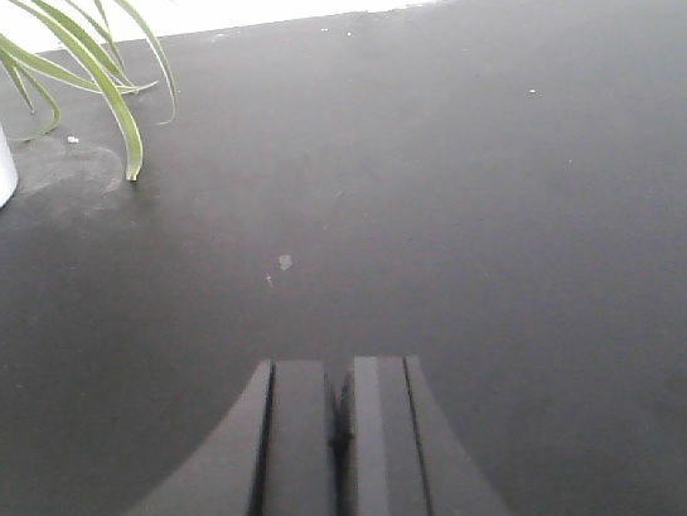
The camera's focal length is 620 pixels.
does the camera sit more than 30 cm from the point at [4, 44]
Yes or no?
yes
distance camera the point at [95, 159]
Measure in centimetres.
Maybe 51.6 cm.
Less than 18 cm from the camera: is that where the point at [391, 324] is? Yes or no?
no
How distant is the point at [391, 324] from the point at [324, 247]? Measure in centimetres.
It comes to 8.0 cm.
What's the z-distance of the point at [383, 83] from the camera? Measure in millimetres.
566 mm, roughly.
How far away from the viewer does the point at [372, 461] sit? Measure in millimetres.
88 mm or so.
